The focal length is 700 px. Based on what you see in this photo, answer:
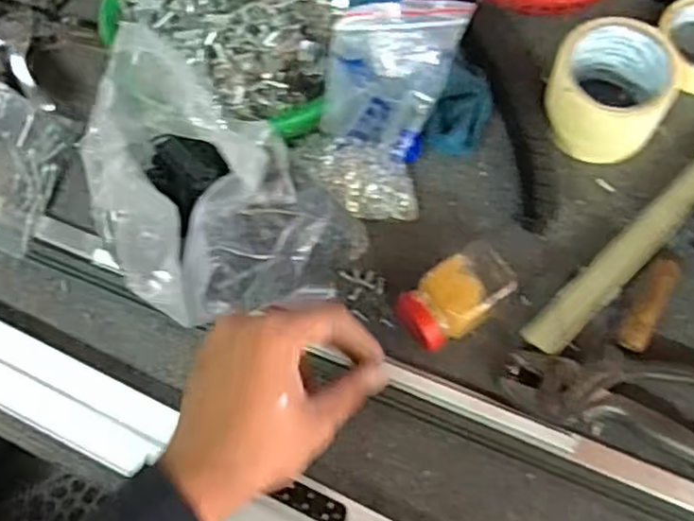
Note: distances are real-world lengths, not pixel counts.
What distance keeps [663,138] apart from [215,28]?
1.315ft

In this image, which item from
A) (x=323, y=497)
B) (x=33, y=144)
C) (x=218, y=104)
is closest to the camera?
(x=323, y=497)

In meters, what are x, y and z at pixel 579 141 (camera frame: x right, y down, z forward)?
(0.198, -0.100, 0.595)

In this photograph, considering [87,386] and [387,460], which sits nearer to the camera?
[387,460]

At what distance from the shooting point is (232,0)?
0.601 m

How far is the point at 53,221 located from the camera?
61.8 centimetres

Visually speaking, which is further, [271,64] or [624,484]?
[271,64]

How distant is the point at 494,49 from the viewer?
643mm

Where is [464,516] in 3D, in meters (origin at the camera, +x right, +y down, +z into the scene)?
(0.087, 0.190, 0.505)

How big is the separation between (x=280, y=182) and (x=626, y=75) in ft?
1.077

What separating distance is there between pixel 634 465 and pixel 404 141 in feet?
1.026

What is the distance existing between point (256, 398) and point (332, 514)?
0.538 ft

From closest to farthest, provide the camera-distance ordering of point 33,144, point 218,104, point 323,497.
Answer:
point 323,497 < point 218,104 < point 33,144

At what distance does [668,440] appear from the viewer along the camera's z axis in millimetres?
519

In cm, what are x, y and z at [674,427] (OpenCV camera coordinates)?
(25.0, 12.8, 52.1)

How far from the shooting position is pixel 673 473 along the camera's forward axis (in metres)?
0.512

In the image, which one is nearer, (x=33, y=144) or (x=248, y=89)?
(x=248, y=89)

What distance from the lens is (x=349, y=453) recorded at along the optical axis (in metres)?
0.525

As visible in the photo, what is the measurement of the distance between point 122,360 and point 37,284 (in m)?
0.106

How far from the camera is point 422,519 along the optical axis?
19.89 inches

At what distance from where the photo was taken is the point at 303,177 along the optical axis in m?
0.549

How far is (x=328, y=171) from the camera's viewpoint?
59.9cm

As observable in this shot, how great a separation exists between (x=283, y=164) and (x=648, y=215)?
0.303 meters
